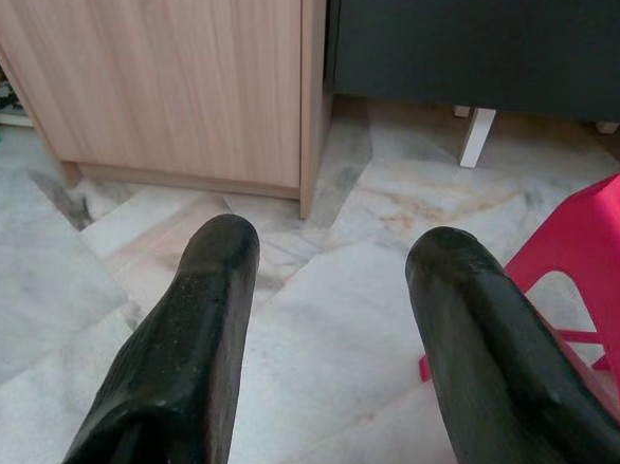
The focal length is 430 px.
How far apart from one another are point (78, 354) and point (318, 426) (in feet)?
1.378

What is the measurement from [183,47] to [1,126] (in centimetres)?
78.0

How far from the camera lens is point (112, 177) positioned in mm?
994

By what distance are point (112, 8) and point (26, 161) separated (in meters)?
0.584

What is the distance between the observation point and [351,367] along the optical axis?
0.718 metres

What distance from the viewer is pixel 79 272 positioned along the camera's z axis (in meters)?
0.832

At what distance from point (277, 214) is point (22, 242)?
1.754 ft

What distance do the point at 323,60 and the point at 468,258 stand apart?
0.831 metres

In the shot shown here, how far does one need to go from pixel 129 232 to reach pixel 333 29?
0.582m

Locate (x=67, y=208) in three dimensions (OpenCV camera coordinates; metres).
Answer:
(-0.543, -0.052, 0.947)

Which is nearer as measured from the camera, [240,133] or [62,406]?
[62,406]

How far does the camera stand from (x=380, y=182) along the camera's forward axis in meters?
1.045

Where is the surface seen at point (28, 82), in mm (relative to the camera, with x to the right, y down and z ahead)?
(-532, -281, 794)

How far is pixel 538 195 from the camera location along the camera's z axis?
3.376 ft

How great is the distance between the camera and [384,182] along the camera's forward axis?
41.17 inches

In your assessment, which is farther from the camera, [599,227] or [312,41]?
[312,41]

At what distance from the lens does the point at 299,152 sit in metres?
0.818

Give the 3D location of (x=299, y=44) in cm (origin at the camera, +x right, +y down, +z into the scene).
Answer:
(-1.6, -29.1, 66.6)

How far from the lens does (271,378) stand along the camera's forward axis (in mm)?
698

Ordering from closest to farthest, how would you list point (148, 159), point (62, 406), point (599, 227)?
point (599, 227)
point (62, 406)
point (148, 159)

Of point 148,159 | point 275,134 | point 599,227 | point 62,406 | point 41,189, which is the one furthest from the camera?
point 41,189

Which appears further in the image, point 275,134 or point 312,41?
point 275,134

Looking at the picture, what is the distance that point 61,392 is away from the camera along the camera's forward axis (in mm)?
675
